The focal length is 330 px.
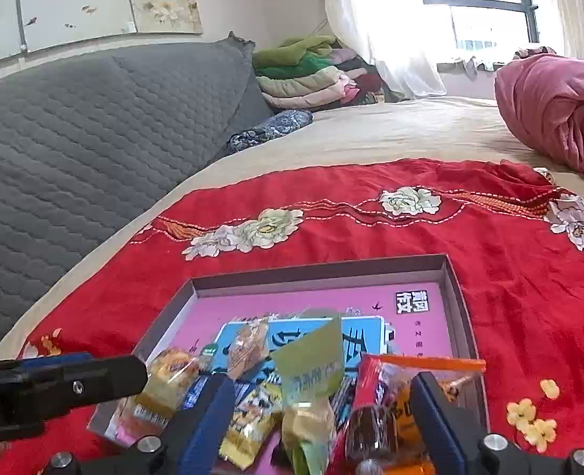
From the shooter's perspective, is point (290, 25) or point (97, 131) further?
point (290, 25)

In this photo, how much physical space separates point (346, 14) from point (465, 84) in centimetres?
112.8

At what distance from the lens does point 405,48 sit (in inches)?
85.15

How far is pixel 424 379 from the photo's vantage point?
3.69 inches

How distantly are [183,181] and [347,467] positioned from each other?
1.084 meters

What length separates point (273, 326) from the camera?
312 millimetres

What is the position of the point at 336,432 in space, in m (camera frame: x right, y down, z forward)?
(0.025, 0.114, 0.167)

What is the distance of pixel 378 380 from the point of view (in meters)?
0.194

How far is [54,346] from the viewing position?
1.184ft

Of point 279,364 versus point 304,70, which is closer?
point 279,364

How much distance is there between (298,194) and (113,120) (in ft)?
2.234

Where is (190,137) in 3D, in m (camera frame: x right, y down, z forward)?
(-0.387, -0.388, 1.166)

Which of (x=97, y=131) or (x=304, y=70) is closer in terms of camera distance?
(x=97, y=131)

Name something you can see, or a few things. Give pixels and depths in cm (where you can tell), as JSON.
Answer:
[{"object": "pink printed floor", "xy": [329, 301], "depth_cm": 32.5}, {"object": "grey quilted headboard", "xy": [63, 134]}]

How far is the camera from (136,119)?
3.071 feet

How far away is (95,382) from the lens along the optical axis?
0.336 ft

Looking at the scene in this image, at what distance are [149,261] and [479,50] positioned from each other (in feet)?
11.306

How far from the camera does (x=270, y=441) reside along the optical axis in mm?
194
